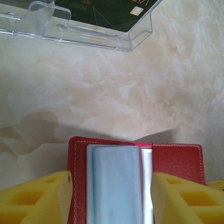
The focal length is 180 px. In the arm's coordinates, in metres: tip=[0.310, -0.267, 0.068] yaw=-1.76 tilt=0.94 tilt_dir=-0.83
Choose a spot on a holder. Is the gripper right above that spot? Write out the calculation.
Holder: at (176, 161)
Spot straight below the gripper: (78, 175)
Offset right in the picture ≈ 0.102 m
Offset up in the picture ≈ 0.009 m
Picture right, in the arm's axes = (cos(yaw), sin(yaw)) = (cos(-1.76), sin(-1.76)) = (-0.188, -0.982)
Picture up, in the arm's axes = (-sin(yaw), cos(yaw)) = (0.982, -0.188)
Move = offset right * picture right + offset up * picture up = 0.102 * (-0.188, -0.982) + 0.009 * (0.982, -0.188) = (-0.010, -0.102) m
New position = tip + move = (0.310, -0.267) + (-0.010, -0.102) = (0.300, -0.369) m
Length of the move = sqrt((-0.010)^2 + (-0.102)^2) = 0.102 m
Lined up (within 0.02 m)? 0.102 >= 0.02, so no
